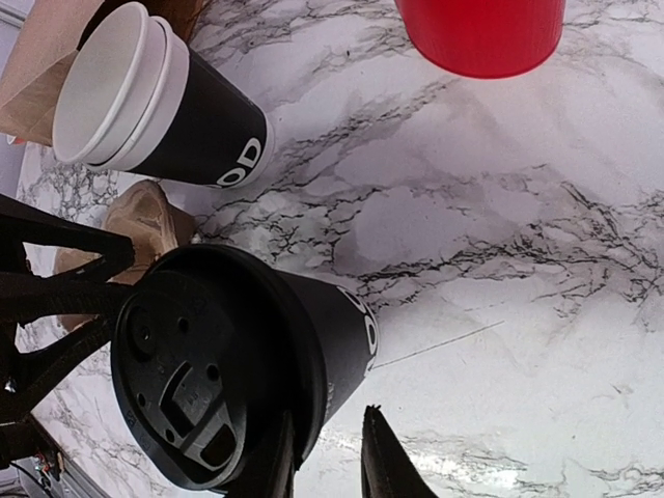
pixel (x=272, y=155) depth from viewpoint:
24 cm.
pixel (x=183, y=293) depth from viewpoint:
10 cm.
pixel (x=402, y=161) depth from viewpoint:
20 cm.
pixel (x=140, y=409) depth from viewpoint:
11 cm.
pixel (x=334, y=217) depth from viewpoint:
21 cm.
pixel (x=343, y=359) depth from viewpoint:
12 cm.
